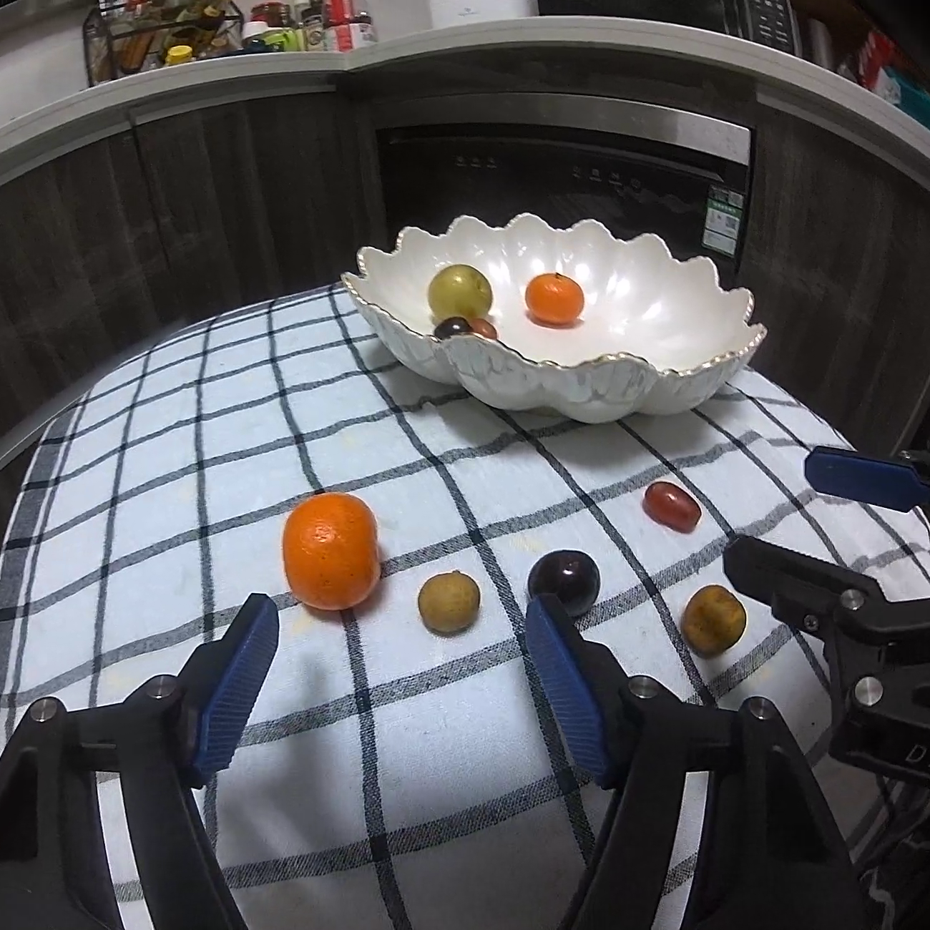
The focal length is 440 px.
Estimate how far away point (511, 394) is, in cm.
20.3
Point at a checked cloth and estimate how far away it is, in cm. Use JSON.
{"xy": [400, 782], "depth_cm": 12.1}
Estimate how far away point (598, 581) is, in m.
0.152
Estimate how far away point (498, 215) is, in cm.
56.6
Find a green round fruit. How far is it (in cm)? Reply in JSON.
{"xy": [460, 288], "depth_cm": 28.8}
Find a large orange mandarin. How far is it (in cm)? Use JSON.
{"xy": [333, 569], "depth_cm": 15.0}
